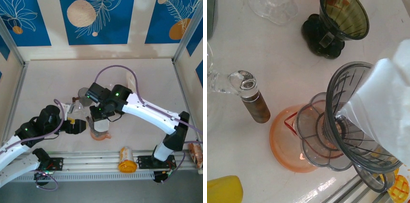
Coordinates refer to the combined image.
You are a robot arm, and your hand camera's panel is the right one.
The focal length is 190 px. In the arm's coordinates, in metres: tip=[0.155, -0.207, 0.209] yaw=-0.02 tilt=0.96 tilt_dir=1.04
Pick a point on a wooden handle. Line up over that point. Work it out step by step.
Wooden handle: at (258, 103)
Spot straight below the gripper: (250, 183)
Gap right in the picture ≈ -0.020 m, ignoring height (the point only appears right of the landing spot because of the viewpoint)
Gap up in the picture ≈ 0.081 m
Picture right, in the arm's axes = (cos(yaw), sin(yaw)) = (cos(-0.02), sin(-0.02)) = (1.000, -0.020)
Picture up, in the arm's axes = (-sin(yaw), cos(yaw)) = (0.020, 1.000)
Move = gap right × picture right + gap up × picture up = -0.020 × (1.000, -0.020) + 0.081 × (0.020, 1.000) = (-0.018, 0.081) m
Goal = tip + move = (0.155, -0.207) + (-0.018, 0.081) = (0.137, -0.126) m
Length of the move = √((-0.018)² + 0.081²) = 0.083 m
Lined up already (within 0.02 m)? 0.083 ≥ 0.02, so no
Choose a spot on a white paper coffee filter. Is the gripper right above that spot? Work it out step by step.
White paper coffee filter: at (401, 107)
Spot straight below the gripper: (250, 183)
Gap right in the picture ≈ 0.049 m
Gap up in the picture ≈ 0.049 m
Picture right, in the arm's axes = (cos(yaw), sin(yaw)) = (cos(-0.02), sin(-0.02)) = (1.000, -0.020)
Picture up, in the arm's axes = (-sin(yaw), cos(yaw)) = (0.020, 1.000)
Move = gap right × picture right + gap up × picture up = 0.049 × (1.000, -0.020) + 0.049 × (0.020, 1.000) = (0.050, 0.048) m
Goal = tip + move = (0.155, -0.207) + (0.050, 0.048) = (0.205, -0.159) m
Length of the move = √(0.050² + 0.048²) = 0.069 m
Lined up (within 0.02 m)? 0.069 ≥ 0.02, so no
